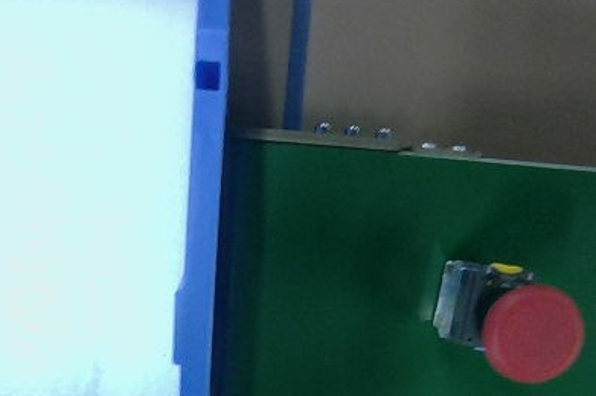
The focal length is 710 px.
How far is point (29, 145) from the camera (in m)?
0.36
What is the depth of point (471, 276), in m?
0.31
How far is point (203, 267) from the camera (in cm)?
26.9
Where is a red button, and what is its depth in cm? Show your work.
Position in the image: (532, 326)
Opposite edges: (482, 334), (584, 334)
Size in the image = 584 - 482 = 102 px
Physical size ≈ 3.8 cm
Depth = focal length × physical size / size in the image = 710 × 3.8 / 102 = 26.5 cm
